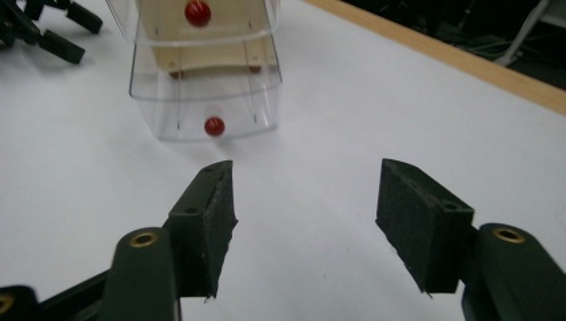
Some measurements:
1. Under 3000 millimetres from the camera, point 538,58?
yes
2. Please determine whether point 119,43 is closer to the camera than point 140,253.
no
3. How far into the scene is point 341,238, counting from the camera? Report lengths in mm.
214 millimetres
